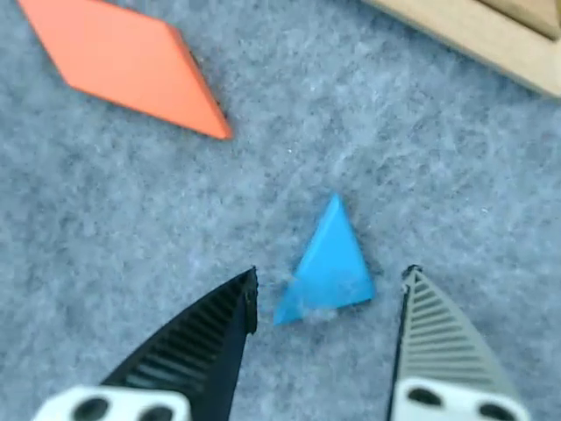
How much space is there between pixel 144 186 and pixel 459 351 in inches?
3.98

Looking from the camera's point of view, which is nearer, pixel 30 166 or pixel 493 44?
pixel 493 44

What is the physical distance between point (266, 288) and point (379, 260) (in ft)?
0.12

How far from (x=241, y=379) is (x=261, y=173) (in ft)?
0.26

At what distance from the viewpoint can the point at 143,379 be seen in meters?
0.08

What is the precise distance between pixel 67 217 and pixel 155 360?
7.7cm

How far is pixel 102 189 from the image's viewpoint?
0.13 metres

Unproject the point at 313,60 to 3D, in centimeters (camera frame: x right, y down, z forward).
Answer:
(0.9, -4.1, 10.9)

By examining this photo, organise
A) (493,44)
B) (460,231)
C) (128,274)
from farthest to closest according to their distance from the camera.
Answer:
(128,274)
(460,231)
(493,44)

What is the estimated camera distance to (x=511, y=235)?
11.5 cm

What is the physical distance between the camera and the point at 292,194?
12.1 centimetres

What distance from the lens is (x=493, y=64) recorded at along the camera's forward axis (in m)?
0.10

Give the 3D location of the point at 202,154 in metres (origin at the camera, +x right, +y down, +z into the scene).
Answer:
(-0.024, -0.018, 0.122)

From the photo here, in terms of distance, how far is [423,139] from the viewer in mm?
111

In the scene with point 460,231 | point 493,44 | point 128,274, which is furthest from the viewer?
point 128,274

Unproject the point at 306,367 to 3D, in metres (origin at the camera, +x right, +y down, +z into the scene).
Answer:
(0.009, 0.055, 0.140)

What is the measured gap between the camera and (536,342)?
12.4cm

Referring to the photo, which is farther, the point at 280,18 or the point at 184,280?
the point at 184,280

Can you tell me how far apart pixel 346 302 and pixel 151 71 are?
0.09 meters

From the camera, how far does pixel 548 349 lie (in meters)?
0.12

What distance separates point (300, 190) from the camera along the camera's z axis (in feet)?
0.40

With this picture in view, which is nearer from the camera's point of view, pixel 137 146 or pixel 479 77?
pixel 479 77

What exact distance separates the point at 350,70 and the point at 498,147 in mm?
46
